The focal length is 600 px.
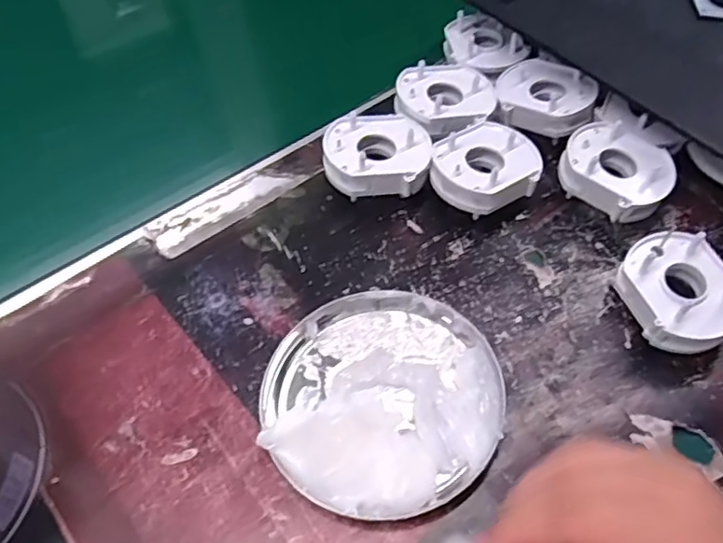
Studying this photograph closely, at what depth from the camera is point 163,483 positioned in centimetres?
31.1

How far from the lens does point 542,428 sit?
0.31 metres

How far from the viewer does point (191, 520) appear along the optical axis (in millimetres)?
300

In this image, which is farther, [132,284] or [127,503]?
[132,284]

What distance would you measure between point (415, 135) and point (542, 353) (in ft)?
0.55

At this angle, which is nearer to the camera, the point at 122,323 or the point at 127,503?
the point at 127,503

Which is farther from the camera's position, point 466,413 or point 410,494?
point 466,413

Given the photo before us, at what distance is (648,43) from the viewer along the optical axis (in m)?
0.44

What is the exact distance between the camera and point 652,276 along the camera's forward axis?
1.080ft

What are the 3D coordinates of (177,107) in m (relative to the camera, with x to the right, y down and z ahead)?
(-0.275, -0.246, 0.942)

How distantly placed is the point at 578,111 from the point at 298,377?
0.26m

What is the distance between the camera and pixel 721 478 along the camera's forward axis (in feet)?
0.95

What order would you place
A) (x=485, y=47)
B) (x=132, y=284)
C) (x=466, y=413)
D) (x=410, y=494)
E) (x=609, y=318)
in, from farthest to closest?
(x=485, y=47) > (x=132, y=284) > (x=609, y=318) > (x=466, y=413) > (x=410, y=494)

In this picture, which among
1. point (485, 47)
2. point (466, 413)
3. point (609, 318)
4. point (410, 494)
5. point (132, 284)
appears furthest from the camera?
point (485, 47)

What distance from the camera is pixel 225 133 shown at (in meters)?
1.05

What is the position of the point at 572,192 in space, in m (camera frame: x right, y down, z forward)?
(0.138, -0.052, 0.382)

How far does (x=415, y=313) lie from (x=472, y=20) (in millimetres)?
264

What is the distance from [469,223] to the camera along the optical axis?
398 mm

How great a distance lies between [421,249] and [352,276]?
1.95 inches

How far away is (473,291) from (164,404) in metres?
0.19

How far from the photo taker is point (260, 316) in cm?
36.7

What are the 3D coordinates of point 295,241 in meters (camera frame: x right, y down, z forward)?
(-0.043, -0.020, 0.400)

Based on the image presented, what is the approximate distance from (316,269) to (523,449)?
168 mm
